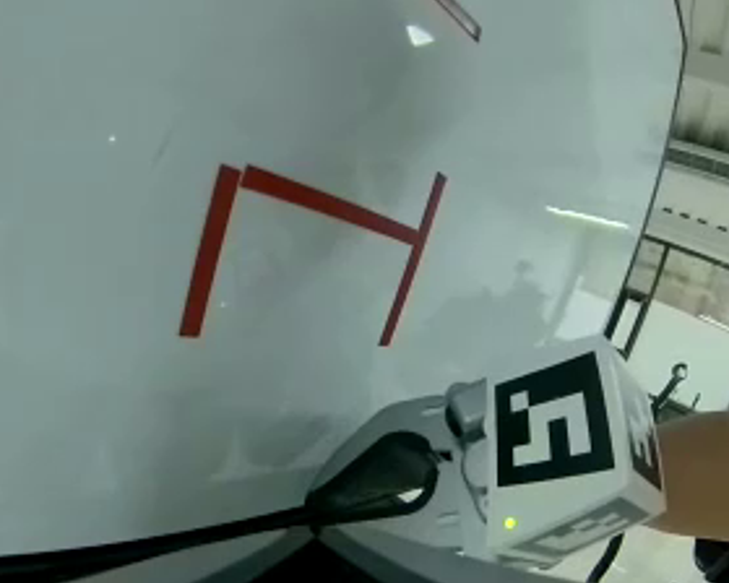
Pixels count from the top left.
depth reading for the point at (x=1, y=105) (metres): 0.097
nearer item, the point at (x=24, y=89) vs the point at (x=240, y=527): point at (x=24, y=89)
line length the point at (x=123, y=324) to the point at (x=407, y=6) (metres): 0.222
the point at (x=123, y=305) camera depth (metres): 0.148
camera depth of the point at (x=123, y=324) (metres): 0.149
less depth (the point at (x=407, y=6) vs the point at (x=548, y=329)): point at (x=407, y=6)
dist the point at (x=548, y=329) to the point at (x=240, y=527) (metres): 0.441
